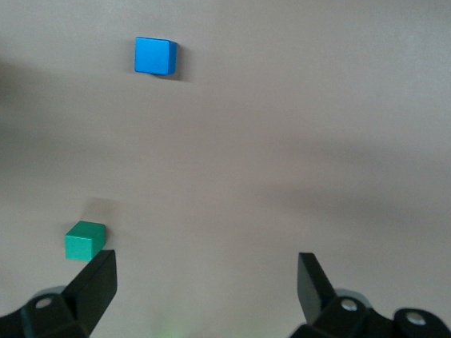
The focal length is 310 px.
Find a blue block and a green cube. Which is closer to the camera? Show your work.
Blue block: at (154, 53), depth ≈ 43.9 cm
Green cube: at (85, 238), depth ≈ 53.4 cm
Depths: 43.9 < 53.4
Answer: blue block
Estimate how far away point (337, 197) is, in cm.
54.1
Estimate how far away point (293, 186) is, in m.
0.54
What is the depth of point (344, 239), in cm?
56.3
